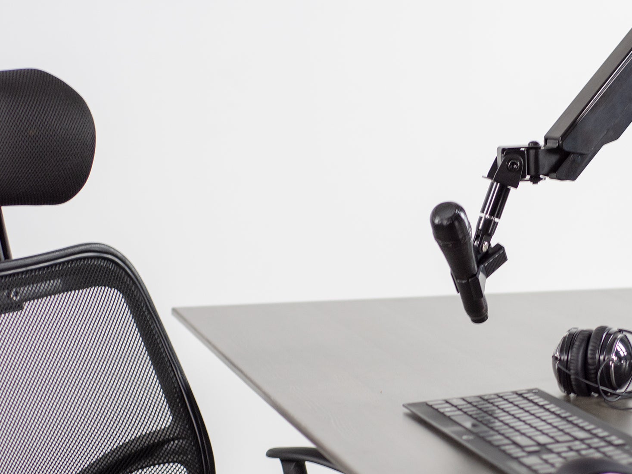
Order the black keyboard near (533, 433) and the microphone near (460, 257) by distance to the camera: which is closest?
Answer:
the black keyboard
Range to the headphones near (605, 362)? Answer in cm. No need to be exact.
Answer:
188 centimeters
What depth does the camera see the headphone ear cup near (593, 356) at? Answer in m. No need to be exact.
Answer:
1.88 meters
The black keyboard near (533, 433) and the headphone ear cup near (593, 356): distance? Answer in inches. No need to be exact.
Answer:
8 inches
